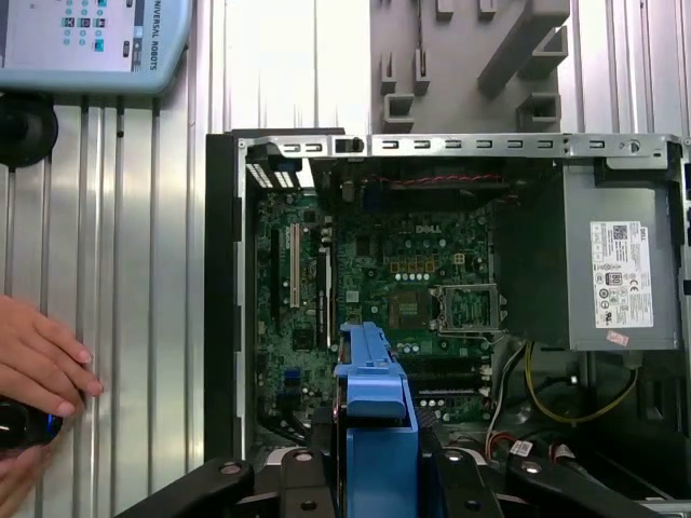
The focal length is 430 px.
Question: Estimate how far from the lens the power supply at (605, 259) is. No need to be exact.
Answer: 0.31 m

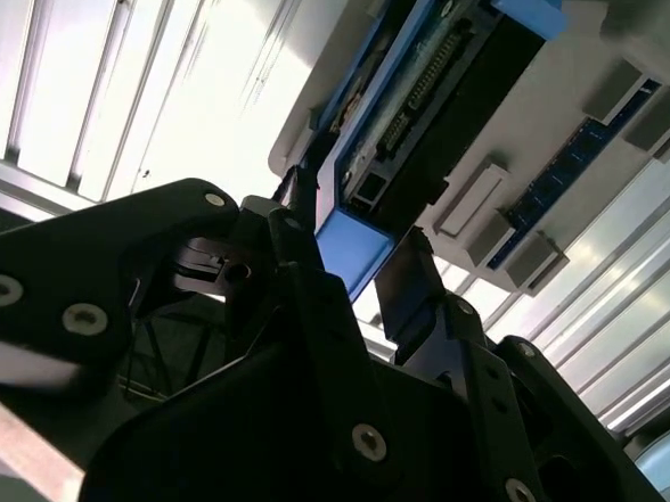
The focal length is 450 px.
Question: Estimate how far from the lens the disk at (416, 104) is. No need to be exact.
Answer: 0.12 m

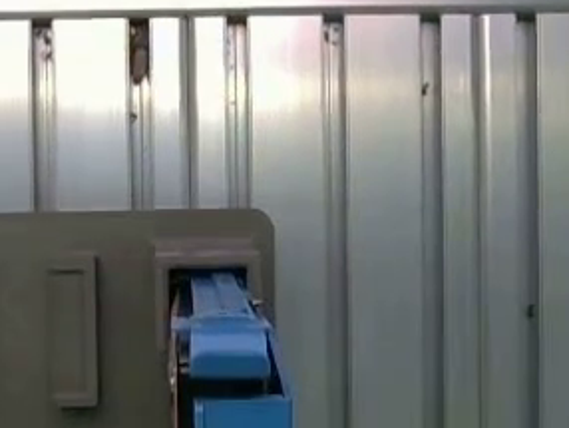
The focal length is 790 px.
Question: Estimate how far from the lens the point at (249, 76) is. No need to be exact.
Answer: 0.33 m

